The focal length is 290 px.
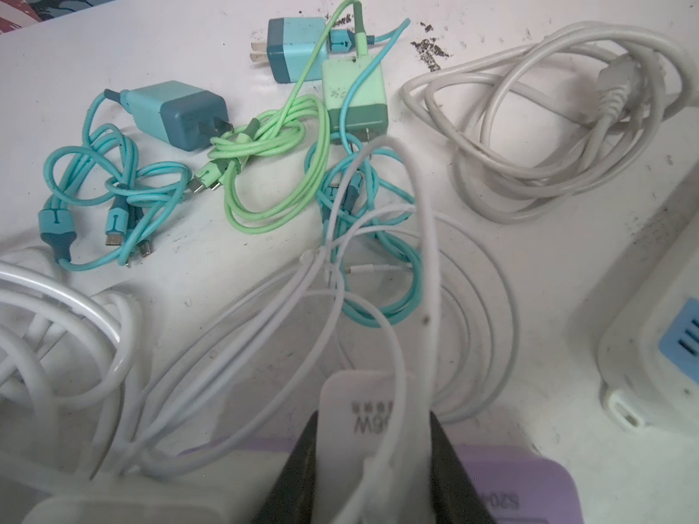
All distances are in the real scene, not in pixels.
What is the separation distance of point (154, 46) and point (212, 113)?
0.138 metres

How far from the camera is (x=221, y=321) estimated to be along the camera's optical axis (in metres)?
0.175

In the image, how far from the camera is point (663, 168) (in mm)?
182

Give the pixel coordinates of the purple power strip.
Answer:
(522, 476)

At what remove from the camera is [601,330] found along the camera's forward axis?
0.493 feet

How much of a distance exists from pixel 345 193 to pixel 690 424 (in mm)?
184

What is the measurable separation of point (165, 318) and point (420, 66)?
253 mm

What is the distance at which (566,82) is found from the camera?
217 millimetres

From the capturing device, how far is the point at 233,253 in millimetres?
190

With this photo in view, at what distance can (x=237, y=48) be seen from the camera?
26.6 centimetres

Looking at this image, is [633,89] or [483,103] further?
[483,103]

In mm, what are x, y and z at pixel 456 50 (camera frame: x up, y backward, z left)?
(169, -241, -92)

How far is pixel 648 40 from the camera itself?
5.63 inches

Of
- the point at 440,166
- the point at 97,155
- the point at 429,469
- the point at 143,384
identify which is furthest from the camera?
the point at 97,155

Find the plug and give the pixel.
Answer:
(364, 436)

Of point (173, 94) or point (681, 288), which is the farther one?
point (173, 94)

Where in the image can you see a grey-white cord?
(545, 136)

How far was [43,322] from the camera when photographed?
0.607 ft

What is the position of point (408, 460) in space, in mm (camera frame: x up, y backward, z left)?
(-43, -68, -14)

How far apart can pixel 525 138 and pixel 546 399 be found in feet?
0.533
